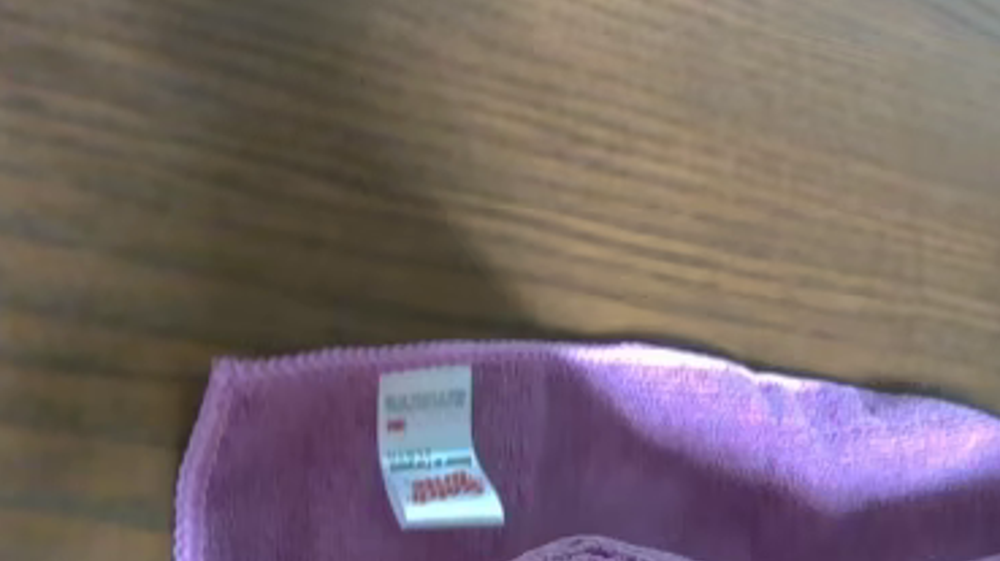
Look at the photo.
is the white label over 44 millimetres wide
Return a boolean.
False
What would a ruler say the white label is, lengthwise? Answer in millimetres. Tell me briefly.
Estimated 33 millimetres.
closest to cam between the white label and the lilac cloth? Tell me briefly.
It's the white label.
